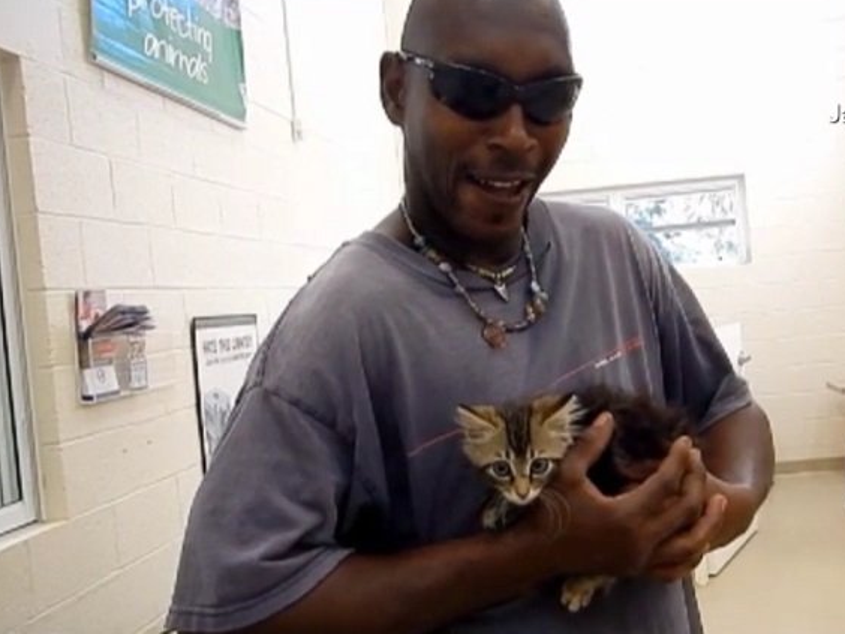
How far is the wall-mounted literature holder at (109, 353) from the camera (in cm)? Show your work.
Edges: (102, 289), (102, 400)
Actual size ~ 32.0 cm
Apparent size = 400 - 289 = 111 px
Focal length ~ 890 px
Distance from the camera = focal length * actual size / apparent size = 890 * 32.0 / 111 = 256.6 cm
